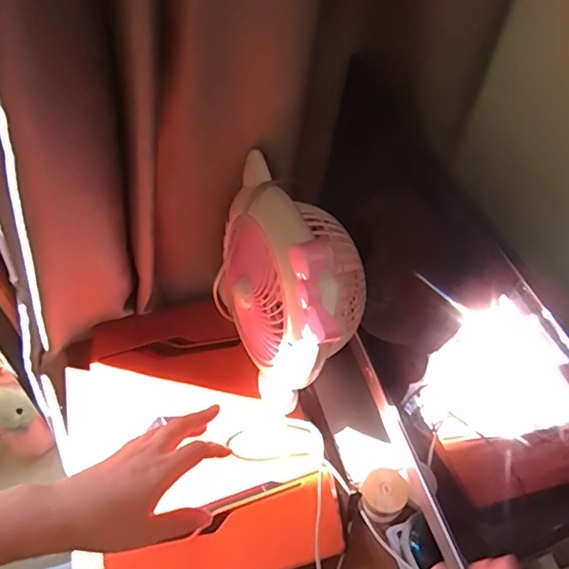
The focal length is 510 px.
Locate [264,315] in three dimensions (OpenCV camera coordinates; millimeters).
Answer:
(-24, 37, 607)

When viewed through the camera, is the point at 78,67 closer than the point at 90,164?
Yes

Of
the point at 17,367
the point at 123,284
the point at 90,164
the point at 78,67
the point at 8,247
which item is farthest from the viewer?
the point at 17,367

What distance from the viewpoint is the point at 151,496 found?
1.246ft

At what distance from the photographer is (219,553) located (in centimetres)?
56.7

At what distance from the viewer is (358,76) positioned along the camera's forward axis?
598 millimetres

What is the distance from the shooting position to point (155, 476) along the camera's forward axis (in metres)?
0.383

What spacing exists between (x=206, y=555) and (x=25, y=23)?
53.4 centimetres

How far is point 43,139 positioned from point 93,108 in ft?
0.166

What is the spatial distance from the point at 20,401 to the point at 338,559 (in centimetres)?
86.5

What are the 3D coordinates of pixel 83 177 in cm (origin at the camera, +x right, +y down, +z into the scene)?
(-19.0, -10.2, 48.0)

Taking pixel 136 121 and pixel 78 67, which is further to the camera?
pixel 136 121

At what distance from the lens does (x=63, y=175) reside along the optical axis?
1.521ft

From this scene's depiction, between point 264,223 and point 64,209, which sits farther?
point 264,223

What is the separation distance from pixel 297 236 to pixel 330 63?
200mm

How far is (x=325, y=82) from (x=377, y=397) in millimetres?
389

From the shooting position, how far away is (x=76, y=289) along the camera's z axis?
25.02 inches

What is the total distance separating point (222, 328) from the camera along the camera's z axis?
29.45 inches

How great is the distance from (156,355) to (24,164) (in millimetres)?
366

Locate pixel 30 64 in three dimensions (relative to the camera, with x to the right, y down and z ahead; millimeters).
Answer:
(-180, -156, 360)

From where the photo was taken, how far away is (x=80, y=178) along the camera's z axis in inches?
18.85

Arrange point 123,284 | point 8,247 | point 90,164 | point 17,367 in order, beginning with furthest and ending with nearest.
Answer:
point 17,367 → point 123,284 → point 8,247 → point 90,164

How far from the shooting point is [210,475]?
2.036 feet
